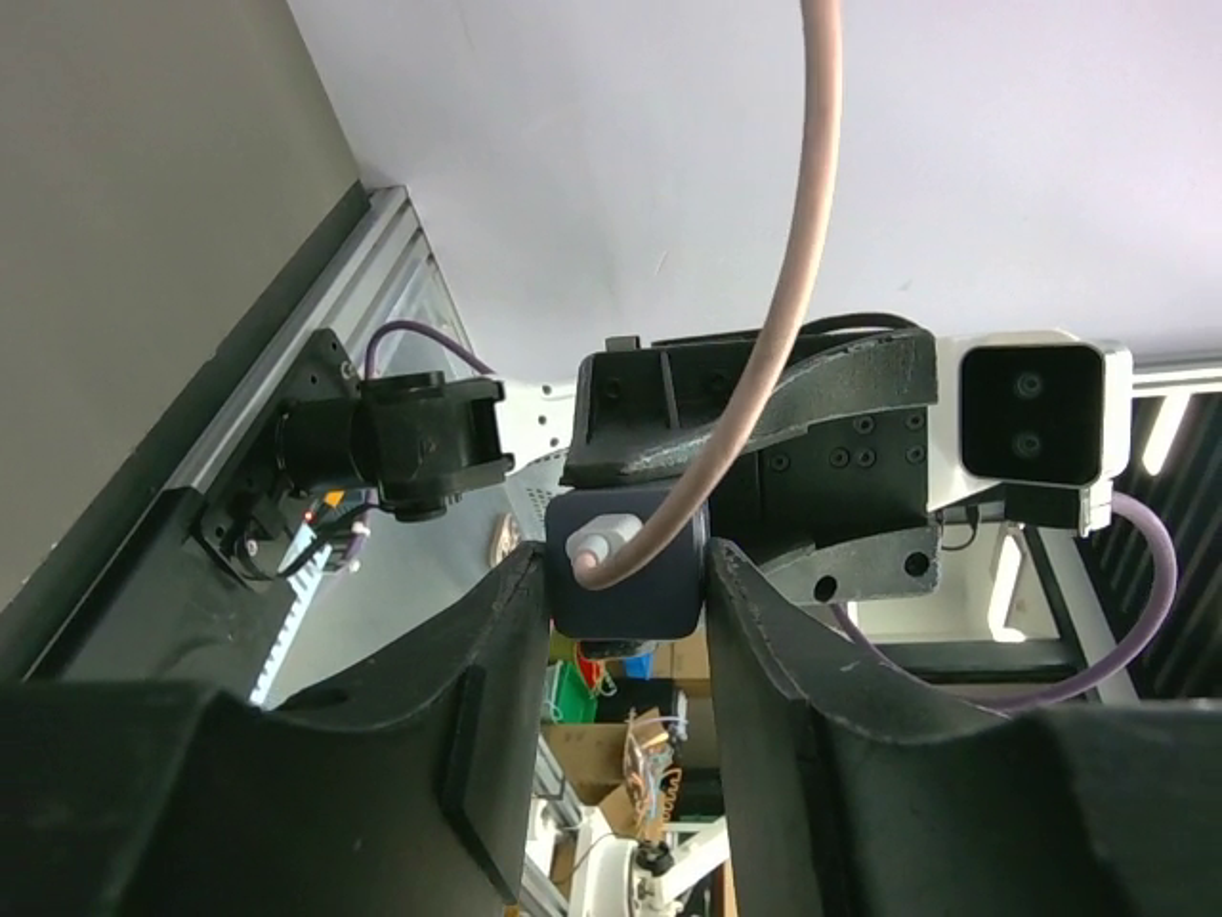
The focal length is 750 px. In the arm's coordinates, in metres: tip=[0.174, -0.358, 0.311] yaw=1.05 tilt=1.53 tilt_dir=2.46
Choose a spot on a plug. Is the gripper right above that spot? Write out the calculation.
Plug: at (627, 564)
Going straight down, the gripper lands: left of the picture
Offset right in the picture ≈ -0.014 m (measured in the arm's xy plane; from this camera angle, the point appears right of the landing spot)
Offset up in the picture ≈ -0.008 m
Picture right, in the arm's axes = (cos(yaw), sin(yaw)) = (cos(1.05), sin(1.05)) = (0.498, 0.867)
Picture up, in the arm's axes = (-sin(yaw), cos(yaw)) = (-0.867, 0.498)
Move = offset right · picture right + offset up · picture up = -0.014 · (0.498, 0.867) + (-0.008) · (-0.867, 0.498) = (0.000, -0.016) m
New position = tip + move = (0.174, -0.358) + (0.000, -0.016) = (0.174, -0.374) m
Distance to move = √(0.000² + (-0.016)²) = 0.016 m
Lined up (within 0.02 m)? 0.016 < 0.02, so yes
